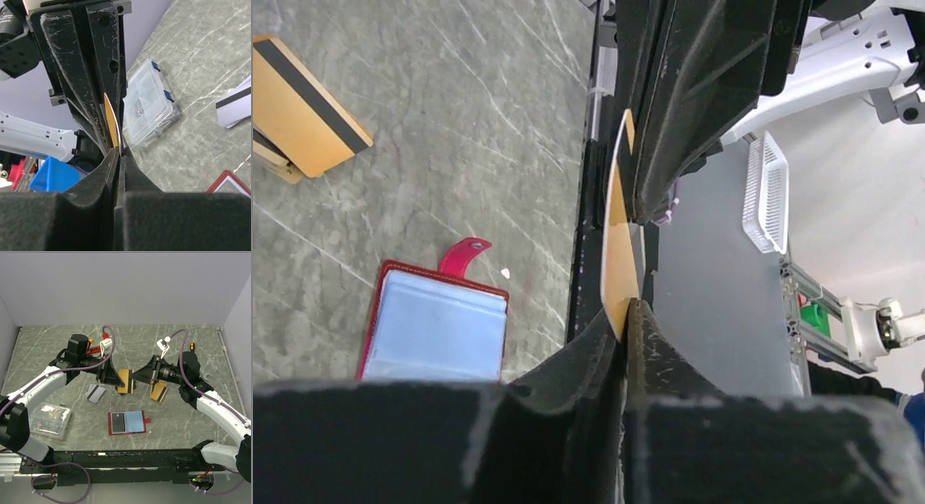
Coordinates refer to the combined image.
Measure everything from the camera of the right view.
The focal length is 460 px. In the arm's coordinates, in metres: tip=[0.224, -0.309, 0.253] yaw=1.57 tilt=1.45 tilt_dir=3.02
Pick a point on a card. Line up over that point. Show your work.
Card: pixel (620, 242)
Where the gripper would land: (365, 401)
Gap right in the image ≈ -0.026 m (as if seen from straight overhead; perspective puts the point's pixel right of the landing spot)
Gap up in the image ≈ 0.005 m
Image right, in the arm's axes = (cos(yaw), sin(yaw)) = (cos(1.57), sin(1.57)) = (0.001, 1.000)
Image up, in the arm's axes = (-sin(yaw), cos(yaw)) = (-1.000, 0.001)
Move = gap right × image right + gap up × image up = -0.026 × (0.001, 1.000) + 0.005 × (-1.000, 0.001) = (-0.005, -0.026) m
Target = tip + move = (0.224, -0.309) + (-0.005, -0.026) = (0.219, -0.335) m
Distance to move = √((-0.005)² + (-0.026)²) = 0.026 m
Lined up before the move (within 0.02 m)? 0.026 ≥ 0.02, so no
